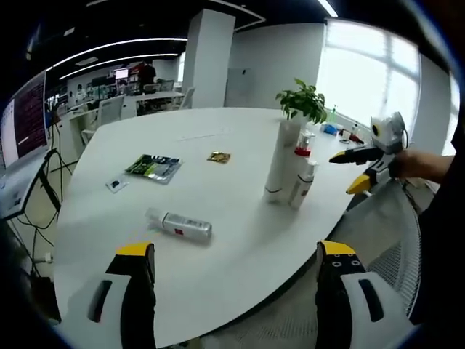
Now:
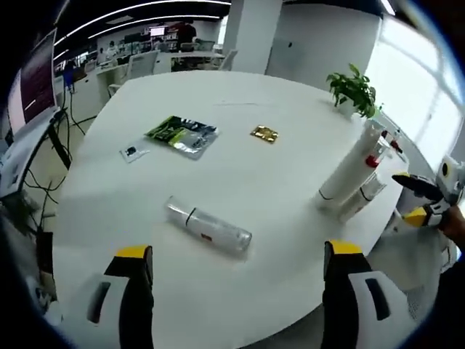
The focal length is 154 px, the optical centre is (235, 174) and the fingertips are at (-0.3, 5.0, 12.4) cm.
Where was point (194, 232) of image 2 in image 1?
[169, 230]
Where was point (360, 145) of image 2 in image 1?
[280, 140]
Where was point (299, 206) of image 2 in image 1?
[252, 203]
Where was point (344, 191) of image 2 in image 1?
[286, 182]
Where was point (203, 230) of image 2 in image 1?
[176, 226]
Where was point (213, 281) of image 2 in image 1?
[189, 264]
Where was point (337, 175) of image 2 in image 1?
[273, 170]
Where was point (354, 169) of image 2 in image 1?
[285, 160]
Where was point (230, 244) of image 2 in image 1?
[197, 234]
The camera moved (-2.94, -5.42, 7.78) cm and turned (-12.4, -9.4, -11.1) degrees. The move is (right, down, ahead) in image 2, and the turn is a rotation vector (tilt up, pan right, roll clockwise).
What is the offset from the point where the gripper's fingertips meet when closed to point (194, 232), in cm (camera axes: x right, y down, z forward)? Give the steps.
Same point in image 1: (169, 230)
Lens distortion: large, but it mostly cancels out here
Corrected for the turn = (169, 230) rotated by (12.4, 9.4, 11.1) degrees = (194, 183)
Disparity in y = 183 − 232 = -49 px
Pixels from centre = 183 − 174 = 9 px
Depth = (focal length × move down − pixels from centre × move ahead) / disparity = (154 × (-5.42) − 9 × 7.78) / (-49) = (-834.68 − 70.02) / (-49) = -904.7 / (-49) = 18.5 cm
Right of the camera ≈ -5.4 cm
Down from the camera ≈ 7.5 cm
Offset = (right, down, depth) − fingertips = (-5.4, 7.5, 18.5) − (-0.3, 5.0, 12.4) = (-5.1, 2.5, 6.1) cm
Is that point where the fingertips would close? no
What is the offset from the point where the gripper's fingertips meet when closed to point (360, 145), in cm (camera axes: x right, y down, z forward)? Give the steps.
Same point in image 1: (280, 140)
Lens distortion: too large to triangulate
Estimated depth ≈ 15.3 cm
Right of the camera ≈ 16.5 cm
Down from the camera ≈ -3.8 cm
Offset = (right, down, depth) − fingertips = (16.5, -3.8, 15.3) − (-0.3, 5.0, 12.4) = (16.8, -8.8, 2.9) cm
Is that point where the fingertips would close? no
